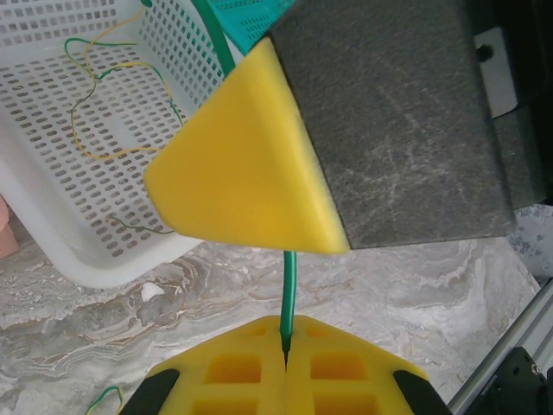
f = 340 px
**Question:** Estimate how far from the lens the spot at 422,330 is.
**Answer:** That's 0.457 meters.

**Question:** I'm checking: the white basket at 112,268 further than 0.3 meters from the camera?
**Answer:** No.

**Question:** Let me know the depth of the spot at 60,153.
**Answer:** Somewhere near 0.360 meters.

